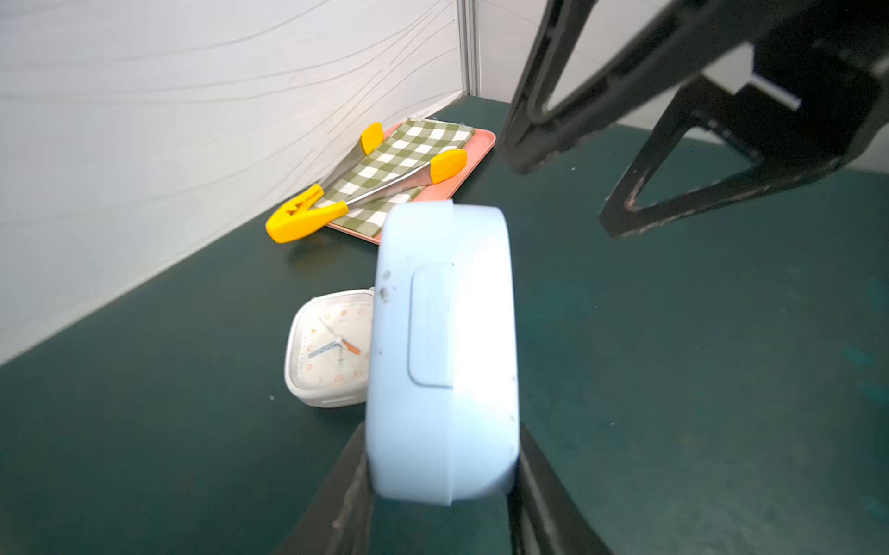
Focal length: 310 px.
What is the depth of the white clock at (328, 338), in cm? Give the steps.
Actual size: about 9.2 cm
Edges: (324, 406), (331, 293)
Apparent size = sqrt((331 - 324)^2 + (406 - 293)^2) = 113 px
Distance from the camera = focal length * actual size / apparent size = 310 * 9.2 / 113 = 25.2 cm
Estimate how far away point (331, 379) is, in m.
0.250
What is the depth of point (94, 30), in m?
0.325
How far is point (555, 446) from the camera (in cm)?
22.8
